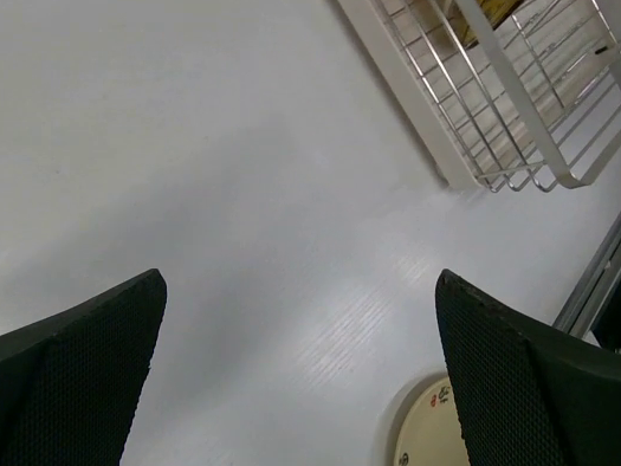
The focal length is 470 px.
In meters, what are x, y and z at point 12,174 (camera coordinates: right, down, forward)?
(-0.189, -0.037, 0.294)

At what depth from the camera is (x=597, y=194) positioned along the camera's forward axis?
62.7 centimetres

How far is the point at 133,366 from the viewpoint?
12.3 centimetres

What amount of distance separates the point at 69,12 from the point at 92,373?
1.041 ft

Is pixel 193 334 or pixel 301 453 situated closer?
pixel 193 334

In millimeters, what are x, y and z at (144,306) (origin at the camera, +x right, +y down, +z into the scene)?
(-47, 21, 131)

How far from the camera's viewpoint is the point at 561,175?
359mm

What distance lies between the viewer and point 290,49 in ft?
1.356

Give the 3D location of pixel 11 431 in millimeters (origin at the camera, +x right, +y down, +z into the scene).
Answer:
(-48, 32, 75)

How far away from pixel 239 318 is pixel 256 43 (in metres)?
0.233

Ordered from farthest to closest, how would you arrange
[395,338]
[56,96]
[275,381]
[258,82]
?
1. [395,338]
2. [258,82]
3. [275,381]
4. [56,96]

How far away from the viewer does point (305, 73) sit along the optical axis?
1.369ft

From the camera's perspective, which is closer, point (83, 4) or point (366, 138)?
point (83, 4)

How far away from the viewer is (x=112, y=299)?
114 mm

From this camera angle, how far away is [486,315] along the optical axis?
10.4cm

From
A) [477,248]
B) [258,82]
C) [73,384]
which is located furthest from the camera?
[477,248]

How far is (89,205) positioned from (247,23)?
205 millimetres

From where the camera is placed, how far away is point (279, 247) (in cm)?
37.7

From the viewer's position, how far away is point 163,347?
322mm

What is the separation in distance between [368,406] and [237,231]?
18.5cm

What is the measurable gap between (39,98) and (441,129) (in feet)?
1.065

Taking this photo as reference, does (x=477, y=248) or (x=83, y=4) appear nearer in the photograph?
(x=83, y=4)

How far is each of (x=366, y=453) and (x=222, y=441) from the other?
0.127 m
